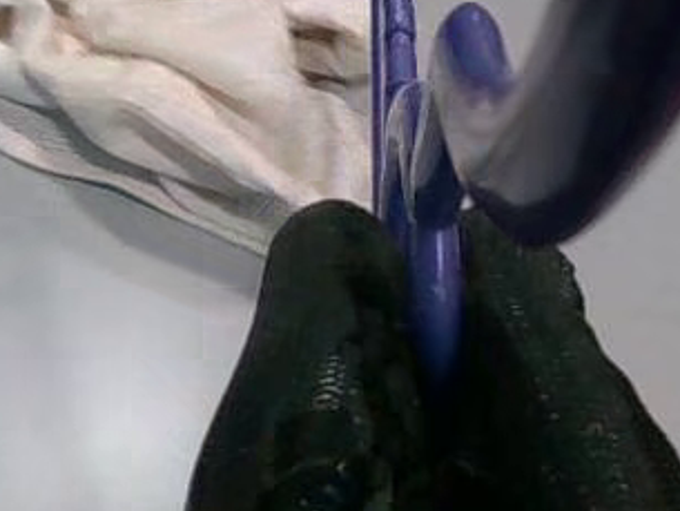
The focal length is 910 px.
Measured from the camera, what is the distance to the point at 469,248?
78 mm

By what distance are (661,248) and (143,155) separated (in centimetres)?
17.9

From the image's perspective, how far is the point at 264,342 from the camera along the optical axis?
7.0 cm

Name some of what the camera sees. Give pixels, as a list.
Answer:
- purple hanger (411,201)

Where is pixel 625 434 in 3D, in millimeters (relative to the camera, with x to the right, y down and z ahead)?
(20, 12, 63)

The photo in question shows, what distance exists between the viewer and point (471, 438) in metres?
0.07

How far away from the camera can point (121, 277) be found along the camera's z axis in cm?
28.5

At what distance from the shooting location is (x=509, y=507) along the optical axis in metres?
0.06

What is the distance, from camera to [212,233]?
0.30 m

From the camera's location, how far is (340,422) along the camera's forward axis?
0.06 m

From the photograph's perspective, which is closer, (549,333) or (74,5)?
(549,333)

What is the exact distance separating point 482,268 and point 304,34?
292 millimetres

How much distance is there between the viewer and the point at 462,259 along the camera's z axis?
0.08 m

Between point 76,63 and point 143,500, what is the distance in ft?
0.52

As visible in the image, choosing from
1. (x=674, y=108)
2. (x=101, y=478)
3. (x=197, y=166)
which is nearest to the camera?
(x=674, y=108)

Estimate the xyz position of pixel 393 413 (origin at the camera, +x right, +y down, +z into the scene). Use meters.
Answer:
(0.004, 0.011, 0.065)

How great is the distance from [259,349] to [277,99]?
24.9cm

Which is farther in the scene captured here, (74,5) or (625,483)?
(74,5)
